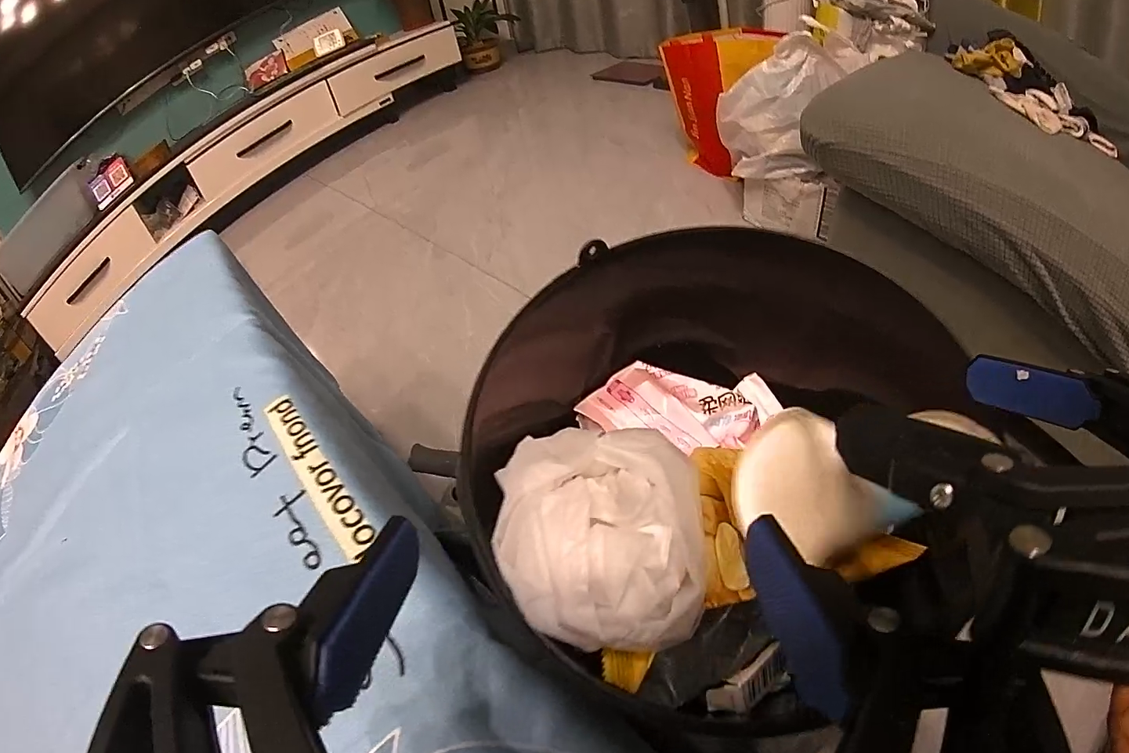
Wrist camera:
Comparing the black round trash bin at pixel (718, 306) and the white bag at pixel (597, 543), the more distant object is the black round trash bin.
